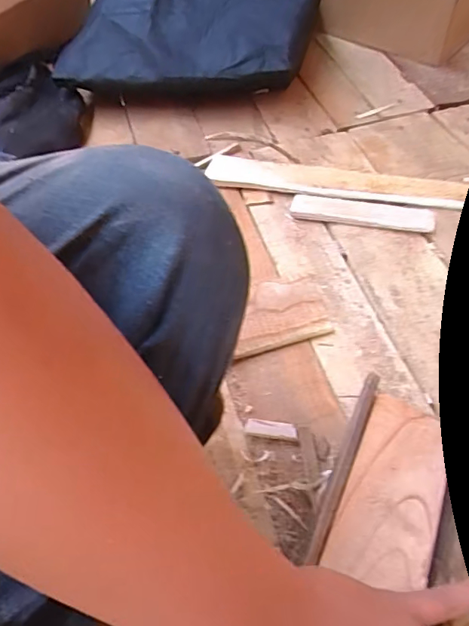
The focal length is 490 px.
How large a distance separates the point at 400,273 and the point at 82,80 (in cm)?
47.2

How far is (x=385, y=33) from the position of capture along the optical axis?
748mm

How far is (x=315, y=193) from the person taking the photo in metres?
0.56

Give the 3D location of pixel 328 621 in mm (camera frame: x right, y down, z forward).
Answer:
(41, 136, 215)

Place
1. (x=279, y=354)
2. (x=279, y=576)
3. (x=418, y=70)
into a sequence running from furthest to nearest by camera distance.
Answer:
(x=418, y=70)
(x=279, y=354)
(x=279, y=576)

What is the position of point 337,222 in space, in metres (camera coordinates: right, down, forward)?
(0.113, -0.100, 0.537)

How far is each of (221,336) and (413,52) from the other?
744mm

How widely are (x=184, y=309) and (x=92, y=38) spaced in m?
0.61

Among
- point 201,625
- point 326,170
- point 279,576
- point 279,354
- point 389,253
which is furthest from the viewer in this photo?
point 326,170

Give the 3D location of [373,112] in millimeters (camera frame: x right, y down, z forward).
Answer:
(186, -268, 653)

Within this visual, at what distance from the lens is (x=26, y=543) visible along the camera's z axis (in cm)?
15.7

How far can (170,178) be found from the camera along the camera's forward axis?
201 millimetres

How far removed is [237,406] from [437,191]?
13.17 inches

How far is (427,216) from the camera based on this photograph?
0.53 metres

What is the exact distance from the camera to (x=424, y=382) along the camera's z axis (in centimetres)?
41.9

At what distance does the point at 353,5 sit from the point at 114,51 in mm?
366

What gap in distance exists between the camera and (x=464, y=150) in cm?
60.8

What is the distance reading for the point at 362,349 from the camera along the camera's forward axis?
445 millimetres

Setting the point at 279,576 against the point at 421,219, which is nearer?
the point at 279,576

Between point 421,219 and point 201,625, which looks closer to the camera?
point 201,625

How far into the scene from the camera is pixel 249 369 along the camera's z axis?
43.9 centimetres

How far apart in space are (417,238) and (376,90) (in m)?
0.29

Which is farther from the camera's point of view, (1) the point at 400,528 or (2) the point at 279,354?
(2) the point at 279,354
